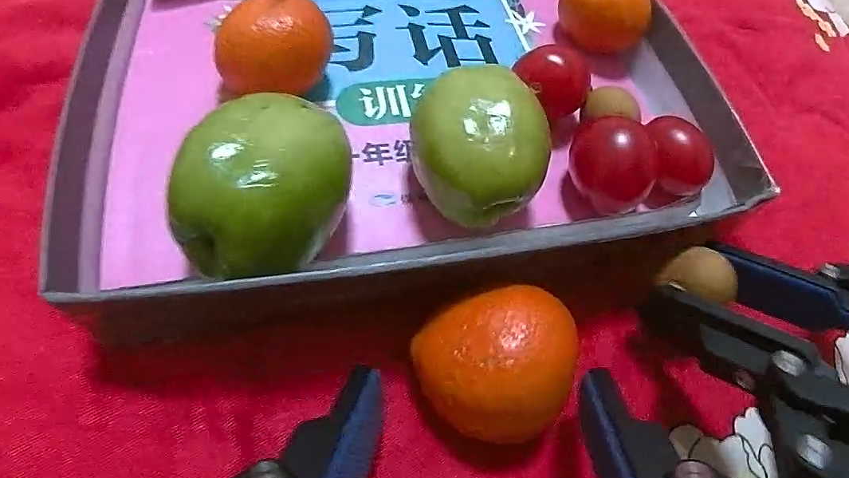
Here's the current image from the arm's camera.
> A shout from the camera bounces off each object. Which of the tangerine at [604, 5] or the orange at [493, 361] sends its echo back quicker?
The orange
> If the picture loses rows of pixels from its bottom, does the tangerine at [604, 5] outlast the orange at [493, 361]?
Yes
